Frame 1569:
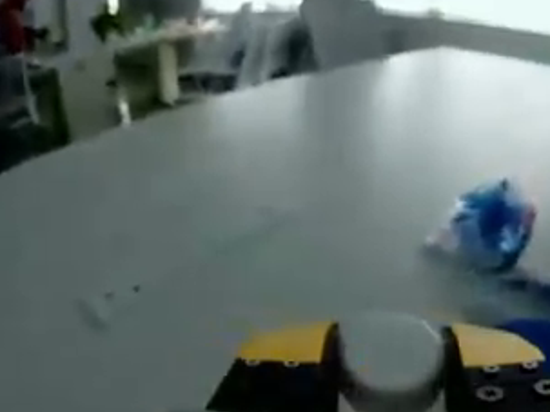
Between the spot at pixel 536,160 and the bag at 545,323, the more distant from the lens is the spot at pixel 536,160.
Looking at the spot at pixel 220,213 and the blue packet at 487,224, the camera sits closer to the blue packet at 487,224.
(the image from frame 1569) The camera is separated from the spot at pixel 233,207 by 52 centimetres.
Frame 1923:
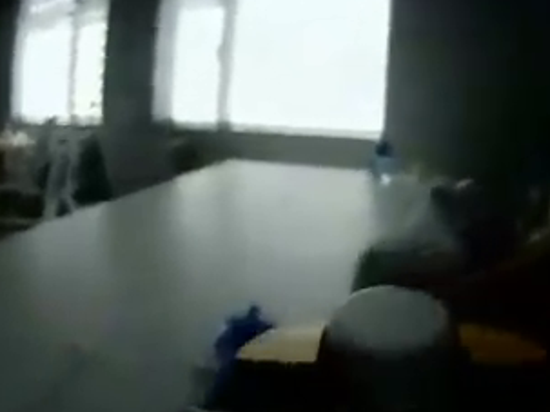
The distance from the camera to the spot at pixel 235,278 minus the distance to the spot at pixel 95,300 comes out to 12 centimetres.
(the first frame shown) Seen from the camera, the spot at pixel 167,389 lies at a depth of 29 centimetres.
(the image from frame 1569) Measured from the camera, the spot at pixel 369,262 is 40 centimetres away.
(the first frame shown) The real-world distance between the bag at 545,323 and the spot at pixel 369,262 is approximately 19 centimetres.
